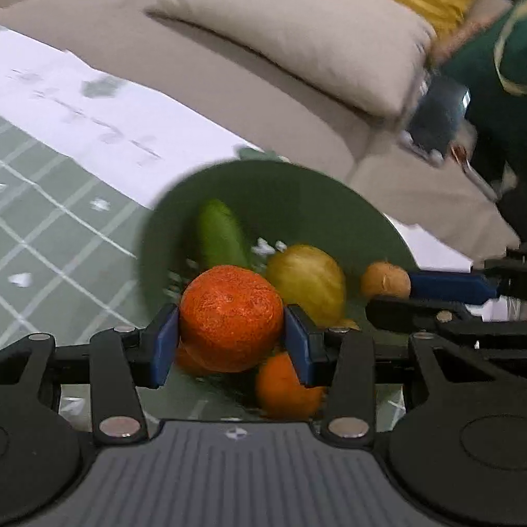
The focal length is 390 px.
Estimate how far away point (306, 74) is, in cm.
50.1
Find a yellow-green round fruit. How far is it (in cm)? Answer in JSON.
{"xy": [304, 273], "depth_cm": 25.2}
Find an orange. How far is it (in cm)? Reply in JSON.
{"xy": [232, 311], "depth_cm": 13.5}
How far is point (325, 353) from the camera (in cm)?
10.1
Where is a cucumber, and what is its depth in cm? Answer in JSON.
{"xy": [223, 243], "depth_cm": 26.0}
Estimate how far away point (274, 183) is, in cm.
29.7
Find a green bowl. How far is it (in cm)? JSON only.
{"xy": [287, 203], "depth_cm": 30.6}
